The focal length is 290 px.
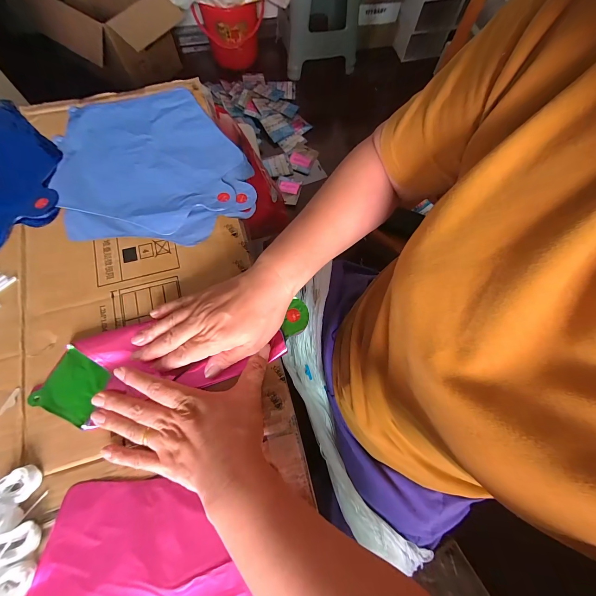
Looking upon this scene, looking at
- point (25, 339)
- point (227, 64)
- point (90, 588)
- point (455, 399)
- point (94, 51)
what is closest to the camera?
point (455, 399)

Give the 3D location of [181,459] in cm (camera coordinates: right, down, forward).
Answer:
(-9.8, 13.5, 24.0)

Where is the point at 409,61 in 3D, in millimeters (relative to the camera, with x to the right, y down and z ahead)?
(734, -1549, 1881)

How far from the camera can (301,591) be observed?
171mm

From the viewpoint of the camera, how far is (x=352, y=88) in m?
1.84

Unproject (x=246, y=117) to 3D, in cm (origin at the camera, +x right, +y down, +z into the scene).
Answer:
(-25.5, -89.5, 142.5)

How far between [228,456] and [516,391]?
0.20 meters

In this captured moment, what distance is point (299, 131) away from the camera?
1.48m

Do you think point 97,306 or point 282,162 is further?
point 282,162

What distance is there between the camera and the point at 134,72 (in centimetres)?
140.9

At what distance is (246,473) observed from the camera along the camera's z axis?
0.21 m

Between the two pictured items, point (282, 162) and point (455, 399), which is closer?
point (455, 399)

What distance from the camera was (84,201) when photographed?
1.169 feet

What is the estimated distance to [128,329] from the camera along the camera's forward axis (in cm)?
30.1

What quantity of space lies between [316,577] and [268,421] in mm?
128

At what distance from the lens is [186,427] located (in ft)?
0.81

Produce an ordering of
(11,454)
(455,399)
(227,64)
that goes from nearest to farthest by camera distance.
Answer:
(455,399) → (11,454) → (227,64)

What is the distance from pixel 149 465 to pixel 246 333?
14.3 cm

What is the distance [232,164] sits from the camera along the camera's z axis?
0.39 metres

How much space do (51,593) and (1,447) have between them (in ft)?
0.43

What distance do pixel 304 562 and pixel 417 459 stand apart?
0.21 m

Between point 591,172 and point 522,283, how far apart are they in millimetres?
58

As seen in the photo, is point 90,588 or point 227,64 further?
point 227,64
